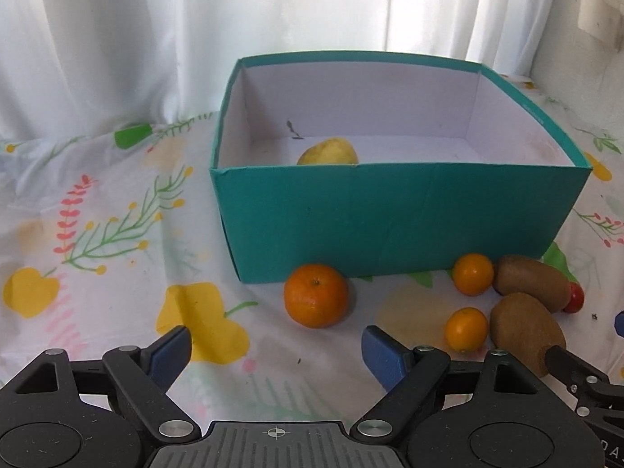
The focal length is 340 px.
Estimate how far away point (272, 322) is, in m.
0.24
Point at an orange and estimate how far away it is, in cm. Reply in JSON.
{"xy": [315, 292], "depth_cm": 21.5}
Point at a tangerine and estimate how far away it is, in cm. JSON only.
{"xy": [467, 326], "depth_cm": 19.2}
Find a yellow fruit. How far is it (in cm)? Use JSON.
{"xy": [335, 150], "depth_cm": 26.8}
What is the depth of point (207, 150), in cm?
38.1
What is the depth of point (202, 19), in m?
0.34
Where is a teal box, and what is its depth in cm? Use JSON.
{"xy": [462, 166], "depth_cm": 17.0}
